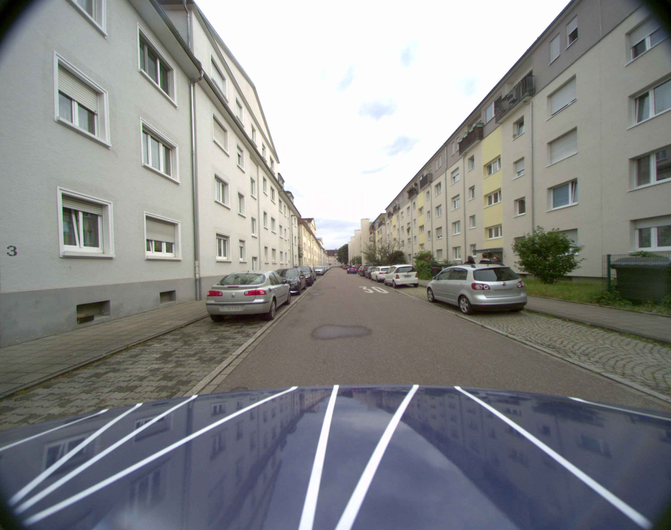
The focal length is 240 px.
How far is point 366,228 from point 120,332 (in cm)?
7319

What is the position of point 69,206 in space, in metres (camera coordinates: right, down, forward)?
(-6.54, -1.49, 5.76)

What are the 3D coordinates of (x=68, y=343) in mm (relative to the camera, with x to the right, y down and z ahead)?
(-5851, 1643, 5136)

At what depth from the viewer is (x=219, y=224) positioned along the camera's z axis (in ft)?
41.0

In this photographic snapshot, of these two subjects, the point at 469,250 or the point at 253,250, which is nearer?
the point at 253,250

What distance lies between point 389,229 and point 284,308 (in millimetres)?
50306

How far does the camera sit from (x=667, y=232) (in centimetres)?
967

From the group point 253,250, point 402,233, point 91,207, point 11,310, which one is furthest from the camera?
point 402,233

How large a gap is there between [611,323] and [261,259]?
1888 cm

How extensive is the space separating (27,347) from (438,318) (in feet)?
32.9

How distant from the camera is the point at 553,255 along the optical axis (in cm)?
1089

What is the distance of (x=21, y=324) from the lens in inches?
183

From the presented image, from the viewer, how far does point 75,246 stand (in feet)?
19.5

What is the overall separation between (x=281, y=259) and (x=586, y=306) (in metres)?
24.5

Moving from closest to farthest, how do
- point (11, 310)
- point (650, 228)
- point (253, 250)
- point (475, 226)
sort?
point (11, 310), point (650, 228), point (253, 250), point (475, 226)

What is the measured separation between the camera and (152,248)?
848 centimetres

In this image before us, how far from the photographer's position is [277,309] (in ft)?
24.9

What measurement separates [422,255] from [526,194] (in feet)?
39.0

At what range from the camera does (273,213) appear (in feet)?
76.9

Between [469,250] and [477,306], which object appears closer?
[477,306]

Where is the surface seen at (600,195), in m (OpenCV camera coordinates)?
(12.89, -3.53, 11.50)

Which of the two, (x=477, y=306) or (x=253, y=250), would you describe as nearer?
(x=477, y=306)

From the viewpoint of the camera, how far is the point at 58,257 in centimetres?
538
